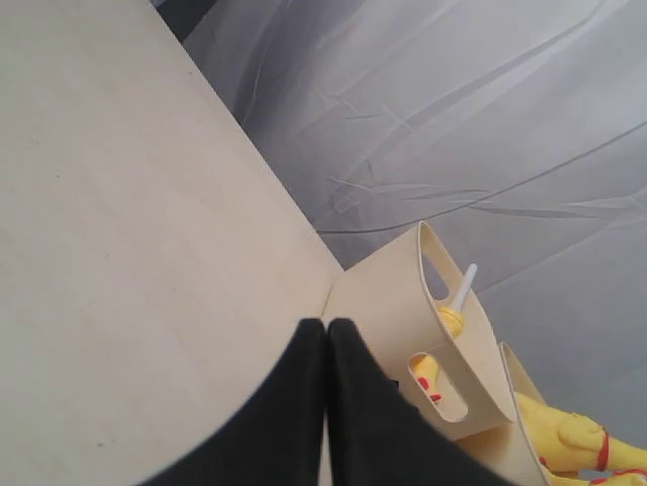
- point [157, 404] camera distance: 32 centimeters.
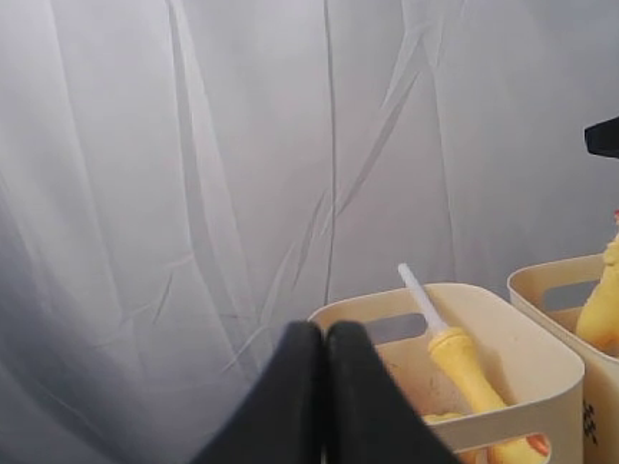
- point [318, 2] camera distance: 79 centimeters.
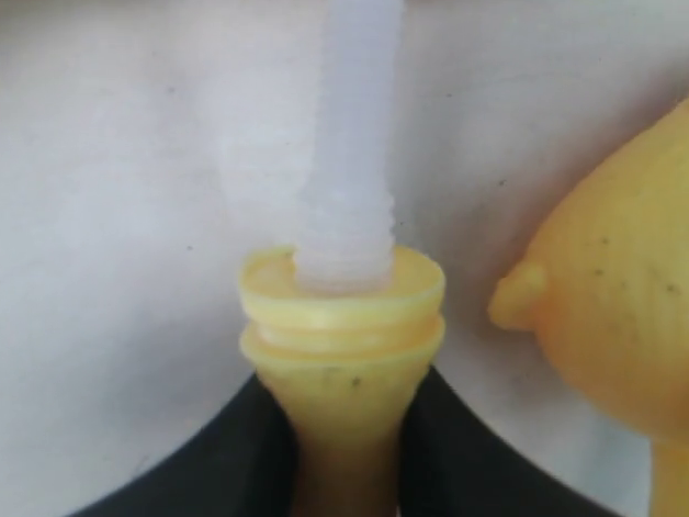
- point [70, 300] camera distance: 12 centimeters.
